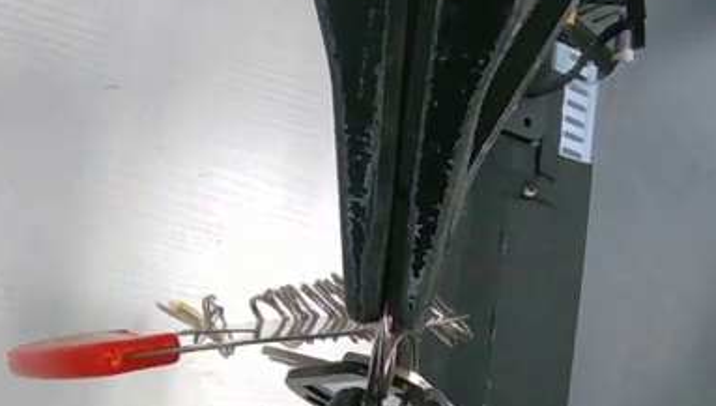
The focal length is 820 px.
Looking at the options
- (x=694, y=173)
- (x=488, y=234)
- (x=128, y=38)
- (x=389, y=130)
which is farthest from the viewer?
(x=694, y=173)

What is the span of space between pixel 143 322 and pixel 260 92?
131 millimetres

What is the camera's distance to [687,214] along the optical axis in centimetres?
57.3

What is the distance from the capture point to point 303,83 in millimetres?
440

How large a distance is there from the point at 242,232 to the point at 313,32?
0.115 m

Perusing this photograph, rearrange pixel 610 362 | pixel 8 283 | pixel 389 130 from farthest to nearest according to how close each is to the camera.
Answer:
1. pixel 610 362
2. pixel 8 283
3. pixel 389 130

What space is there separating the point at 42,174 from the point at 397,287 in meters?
0.291

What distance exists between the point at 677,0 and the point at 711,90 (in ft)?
0.230

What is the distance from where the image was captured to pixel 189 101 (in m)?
0.409

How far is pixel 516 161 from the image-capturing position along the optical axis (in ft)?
1.645

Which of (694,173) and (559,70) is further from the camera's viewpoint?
(694,173)

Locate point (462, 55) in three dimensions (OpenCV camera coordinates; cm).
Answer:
(1.3, -1.8, 10.2)

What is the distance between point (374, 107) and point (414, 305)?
0.032m

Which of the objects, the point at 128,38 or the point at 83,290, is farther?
the point at 128,38

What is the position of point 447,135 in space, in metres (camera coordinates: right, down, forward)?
(0.012, -0.009, 0.107)

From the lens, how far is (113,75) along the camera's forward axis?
39.4 cm

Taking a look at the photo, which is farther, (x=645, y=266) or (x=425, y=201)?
(x=645, y=266)

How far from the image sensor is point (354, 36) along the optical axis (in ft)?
0.342

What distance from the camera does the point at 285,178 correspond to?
0.427 meters

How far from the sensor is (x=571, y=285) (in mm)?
512

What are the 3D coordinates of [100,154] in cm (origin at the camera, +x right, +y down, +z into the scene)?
(-11.8, -2.1, 38.6)

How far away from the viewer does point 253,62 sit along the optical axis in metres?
0.428

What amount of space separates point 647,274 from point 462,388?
17.3 cm
